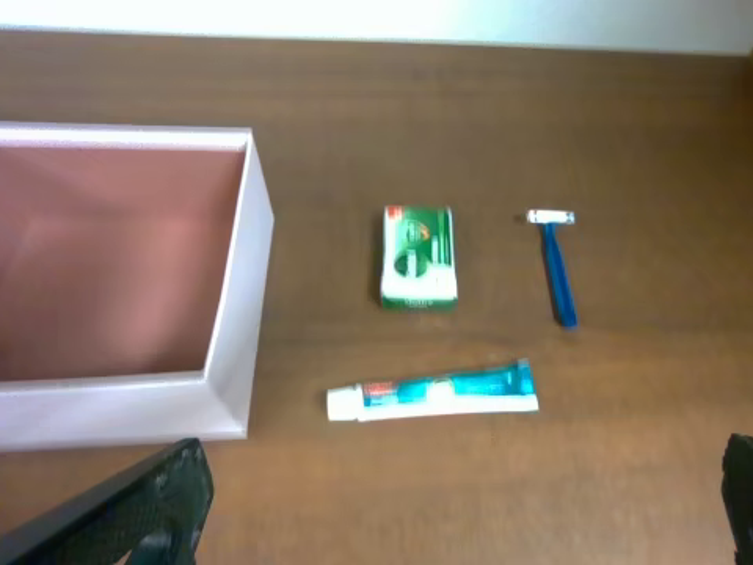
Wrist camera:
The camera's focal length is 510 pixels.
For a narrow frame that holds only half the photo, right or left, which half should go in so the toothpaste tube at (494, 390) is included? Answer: Right.
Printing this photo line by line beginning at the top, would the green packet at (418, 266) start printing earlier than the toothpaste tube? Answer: Yes.
